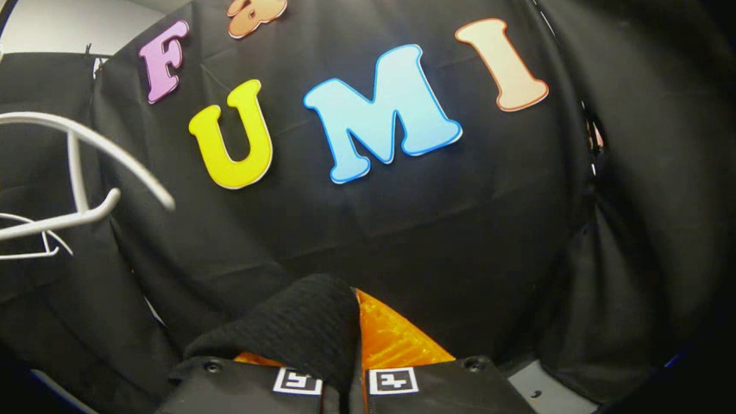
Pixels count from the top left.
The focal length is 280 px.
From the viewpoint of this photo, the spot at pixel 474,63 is 56 cm away.
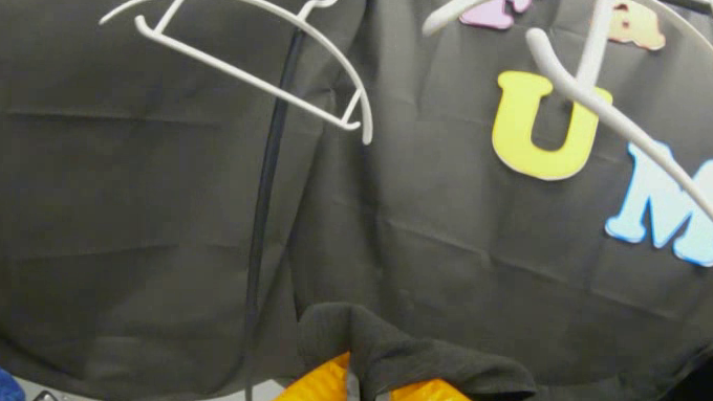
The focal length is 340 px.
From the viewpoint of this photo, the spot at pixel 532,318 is 74 cm away.
